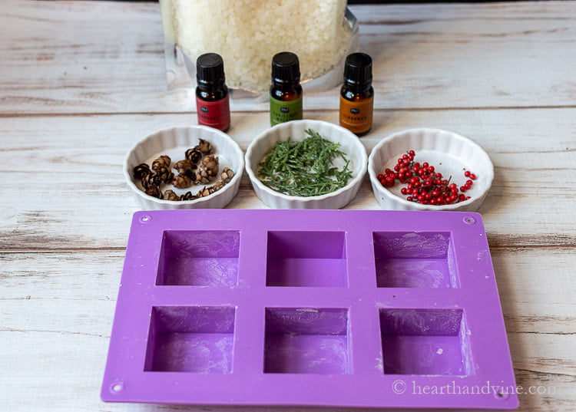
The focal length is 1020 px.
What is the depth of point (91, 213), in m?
0.69
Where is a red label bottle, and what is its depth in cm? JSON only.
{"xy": [212, 92], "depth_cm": 71.3}
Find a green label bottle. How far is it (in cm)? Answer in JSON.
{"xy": [286, 89], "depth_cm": 71.2}
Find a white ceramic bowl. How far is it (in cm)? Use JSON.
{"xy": [437, 156], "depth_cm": 72.3}
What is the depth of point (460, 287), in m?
0.62
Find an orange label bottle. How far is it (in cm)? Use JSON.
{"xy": [357, 94], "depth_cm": 70.9}
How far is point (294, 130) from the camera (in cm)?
72.7
